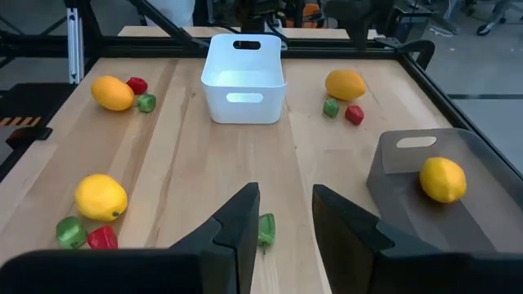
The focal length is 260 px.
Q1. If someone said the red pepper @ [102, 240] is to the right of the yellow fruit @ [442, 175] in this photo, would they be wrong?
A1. Yes

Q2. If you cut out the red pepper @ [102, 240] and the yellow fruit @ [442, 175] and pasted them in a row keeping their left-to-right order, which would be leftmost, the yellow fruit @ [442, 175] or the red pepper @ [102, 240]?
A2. The red pepper

